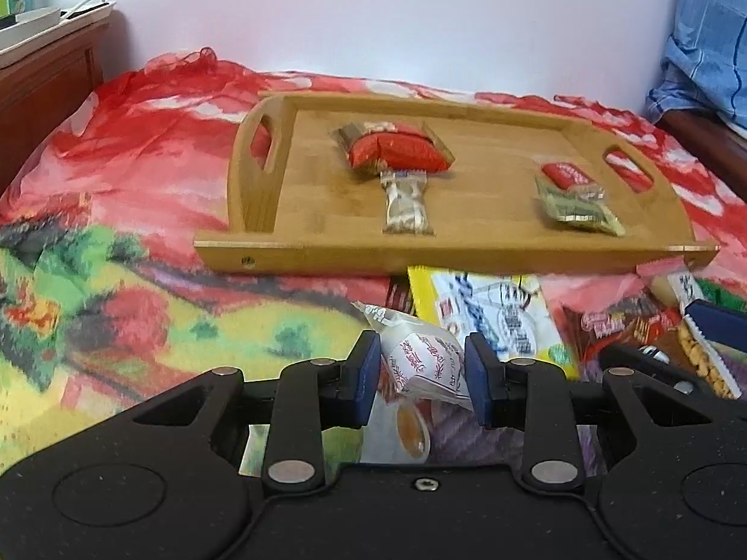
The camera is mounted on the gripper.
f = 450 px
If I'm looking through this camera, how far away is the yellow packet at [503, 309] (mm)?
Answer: About 243 mm from the camera.
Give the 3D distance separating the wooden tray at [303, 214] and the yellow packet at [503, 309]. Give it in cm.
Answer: I'd say 14.6 cm.
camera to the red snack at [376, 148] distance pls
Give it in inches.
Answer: Estimated at 12.8 in.
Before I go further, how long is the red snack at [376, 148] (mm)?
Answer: I'd say 83 mm.
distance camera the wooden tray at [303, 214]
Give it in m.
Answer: Estimated at 0.294 m.
